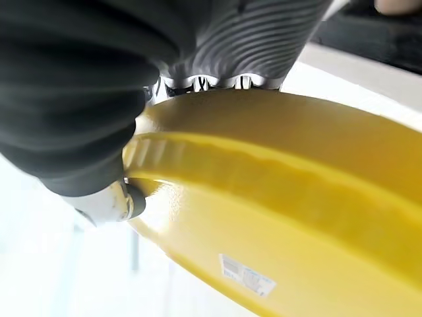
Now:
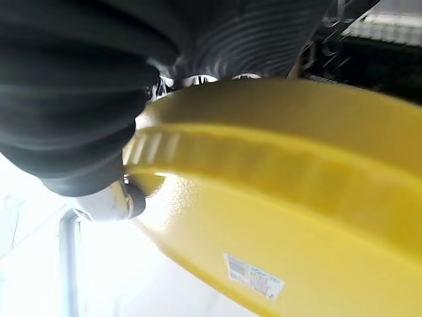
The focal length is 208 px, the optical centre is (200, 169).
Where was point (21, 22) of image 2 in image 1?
on the gripper
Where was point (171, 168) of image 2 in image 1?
moved
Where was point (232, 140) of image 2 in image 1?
moved
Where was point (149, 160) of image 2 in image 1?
moved
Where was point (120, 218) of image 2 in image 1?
on the gripper
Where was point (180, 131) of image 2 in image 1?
moved
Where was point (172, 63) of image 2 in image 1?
on the gripper
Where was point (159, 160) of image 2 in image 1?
moved
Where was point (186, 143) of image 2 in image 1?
moved
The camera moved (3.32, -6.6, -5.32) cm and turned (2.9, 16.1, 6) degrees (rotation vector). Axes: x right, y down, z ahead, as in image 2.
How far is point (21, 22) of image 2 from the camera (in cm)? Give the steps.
In image 1: it moves with the camera, so can't triangulate
Depth by eye ≈ 3.4 cm
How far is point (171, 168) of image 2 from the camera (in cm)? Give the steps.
In image 1: it moved, so can't triangulate
Depth by eye ≈ 7.0 cm
